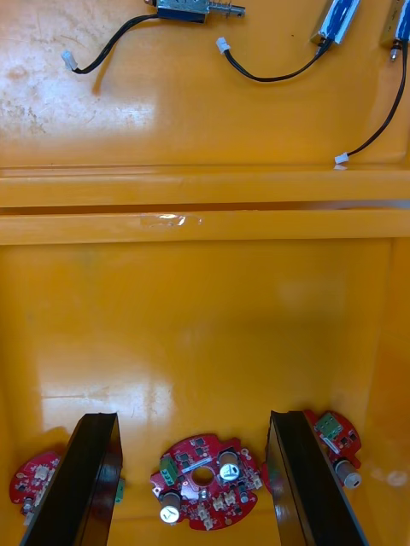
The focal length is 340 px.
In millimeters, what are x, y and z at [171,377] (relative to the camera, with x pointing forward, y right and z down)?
(267, -20, 90)

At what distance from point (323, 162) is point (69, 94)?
172 millimetres

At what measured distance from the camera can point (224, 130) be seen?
22.1cm

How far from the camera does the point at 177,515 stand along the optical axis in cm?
27.5

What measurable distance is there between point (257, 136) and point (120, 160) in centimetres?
9.3

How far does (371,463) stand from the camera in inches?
11.26

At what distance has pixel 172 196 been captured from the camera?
0.164 meters

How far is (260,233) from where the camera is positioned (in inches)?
6.81

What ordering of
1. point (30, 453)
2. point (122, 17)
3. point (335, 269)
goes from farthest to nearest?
point (30, 453) > point (335, 269) > point (122, 17)

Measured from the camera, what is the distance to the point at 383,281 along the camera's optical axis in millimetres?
252

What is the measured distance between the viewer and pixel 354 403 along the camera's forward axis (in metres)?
0.282

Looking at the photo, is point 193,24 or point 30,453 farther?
point 30,453

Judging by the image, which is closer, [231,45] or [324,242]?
[231,45]

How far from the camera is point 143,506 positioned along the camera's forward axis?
0.988ft

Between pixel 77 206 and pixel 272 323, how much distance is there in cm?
16.6

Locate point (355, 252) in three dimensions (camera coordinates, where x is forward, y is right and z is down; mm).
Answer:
(245, 117, -9)

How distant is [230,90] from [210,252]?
107mm

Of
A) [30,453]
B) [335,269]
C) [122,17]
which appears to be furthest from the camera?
[30,453]

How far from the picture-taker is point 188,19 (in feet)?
0.646

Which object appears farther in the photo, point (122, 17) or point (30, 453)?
point (30, 453)

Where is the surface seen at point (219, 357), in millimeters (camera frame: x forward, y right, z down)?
(264, 18, 73)

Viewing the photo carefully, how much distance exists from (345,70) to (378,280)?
14.9cm

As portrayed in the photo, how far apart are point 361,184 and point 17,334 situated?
0.252m
